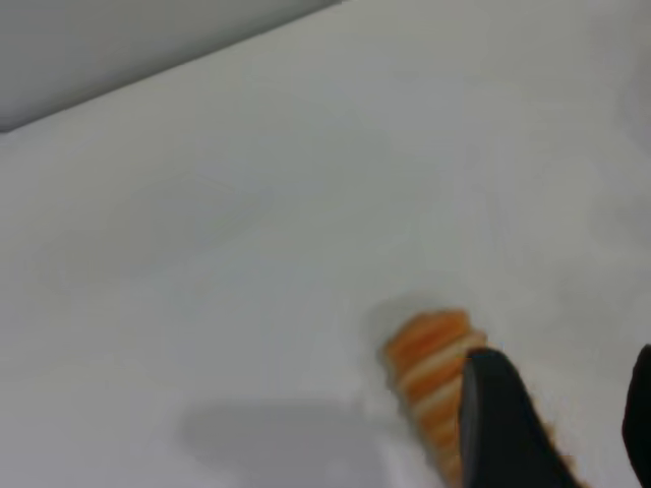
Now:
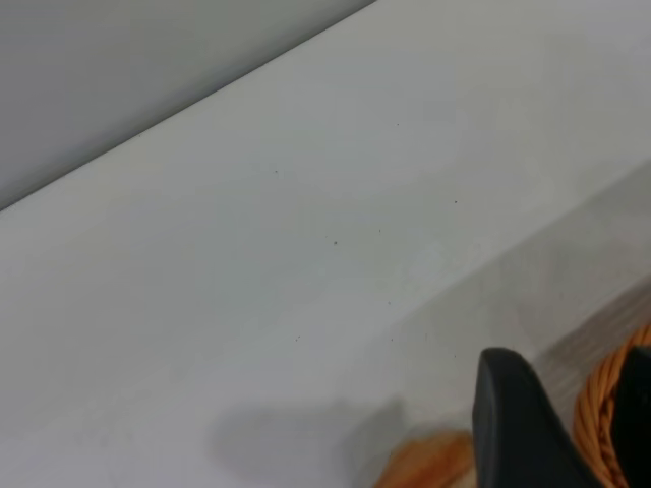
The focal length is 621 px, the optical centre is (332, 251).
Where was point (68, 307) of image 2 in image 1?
[150, 180]
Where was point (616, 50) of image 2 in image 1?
[634, 35]
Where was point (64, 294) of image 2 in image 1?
[148, 169]
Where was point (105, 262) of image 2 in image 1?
[183, 149]
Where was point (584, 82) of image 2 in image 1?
[602, 57]
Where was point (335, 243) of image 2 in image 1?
[375, 160]
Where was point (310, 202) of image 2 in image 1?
[359, 124]
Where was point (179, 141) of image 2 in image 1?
[254, 59]
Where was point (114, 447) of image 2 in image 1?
[178, 294]
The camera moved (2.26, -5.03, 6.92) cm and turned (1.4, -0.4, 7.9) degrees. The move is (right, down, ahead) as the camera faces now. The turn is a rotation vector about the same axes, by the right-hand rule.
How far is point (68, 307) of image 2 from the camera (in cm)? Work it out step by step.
Same point in image 1: (150, 180)
Lens distortion: small
Corrected for the turn = (150, 180) rotated by (-1.4, 0.4, -7.9) degrees = (148, 221)
Disparity in y = 221 - 307 = -86 px
Pixels from centre = 221 - 251 = -30 px
Depth = (focal length × move down - pixels from centre × move ahead) / disparity = (621 × (-5.03) - (-30) × 6.92) / (-86) = (-3123.63 - (-207.6)) / (-86) = -2916.03 / (-86) = 33.9 cm
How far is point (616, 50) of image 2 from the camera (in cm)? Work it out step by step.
Same point in image 1: (634, 35)
Lens distortion: small
Corrected for the turn = (634, 35) rotated by (-1.4, 0.4, -7.9) degrees = (605, 12)
Disparity in y = 12 - 50 = -38 px
Pixels from centre = 12 - 251 = -239 px
Depth = (focal length × move down - pixels from centre × move ahead) / disparity = (621 × (-5.03) - (-239) × 6.92) / (-38) = (-3123.63 - (-1653.88)) / (-38) = -1469.75 / (-38) = 38.7 cm
